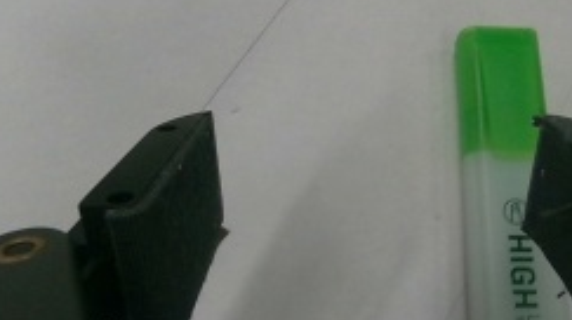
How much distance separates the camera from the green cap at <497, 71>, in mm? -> Somewhere near 145 millimeters.
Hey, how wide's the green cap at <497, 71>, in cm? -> I'd say 2.3 centimeters.
